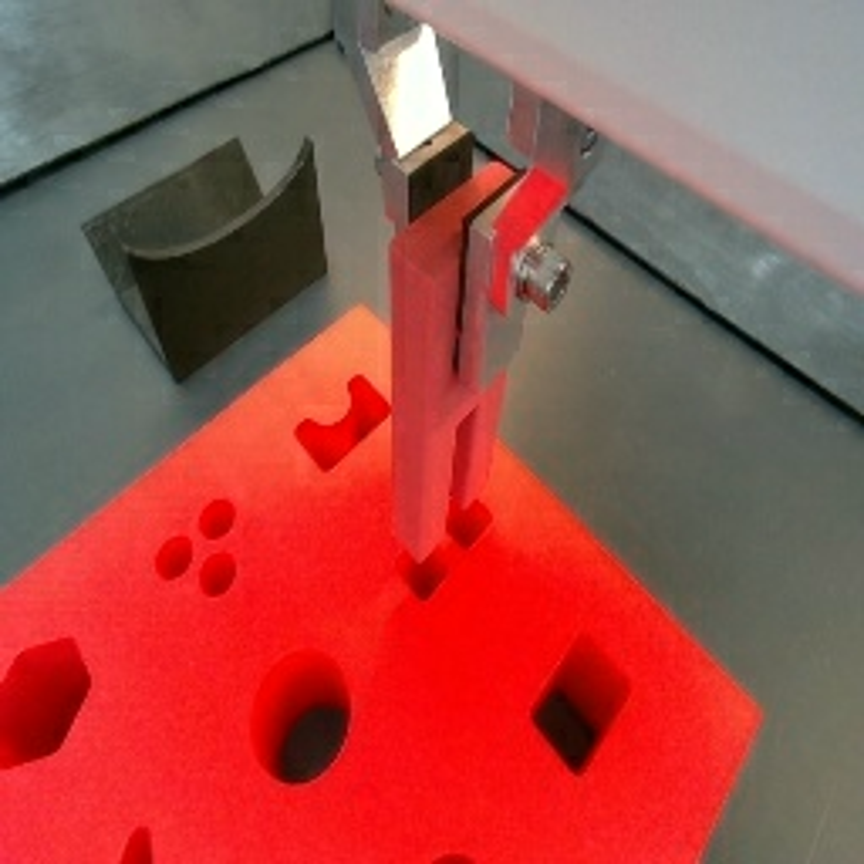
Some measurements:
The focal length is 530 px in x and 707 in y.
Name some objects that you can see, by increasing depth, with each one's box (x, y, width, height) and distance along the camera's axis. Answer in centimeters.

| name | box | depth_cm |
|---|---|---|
| red board with holes | [0, 310, 759, 554] | 19.6 |
| dark gray curved block | [84, 142, 243, 239] | 29.7 |

